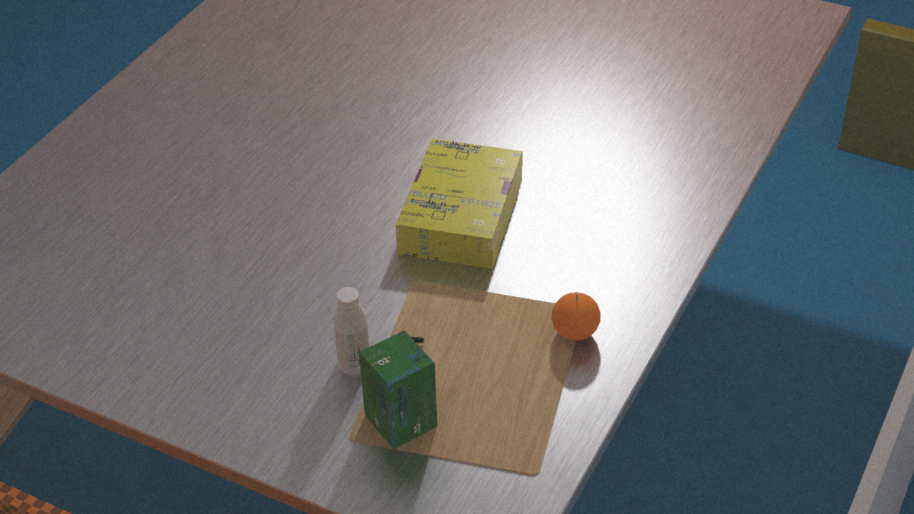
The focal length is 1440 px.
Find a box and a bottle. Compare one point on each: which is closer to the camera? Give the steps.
Box: at (460, 203), depth ≈ 218.7 cm
Bottle: at (350, 330), depth ≈ 195.2 cm
Comparison: 195.2 < 218.7
Closer to the camera: bottle
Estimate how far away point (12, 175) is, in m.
2.36
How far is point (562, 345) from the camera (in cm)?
204.2
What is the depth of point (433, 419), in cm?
192.0
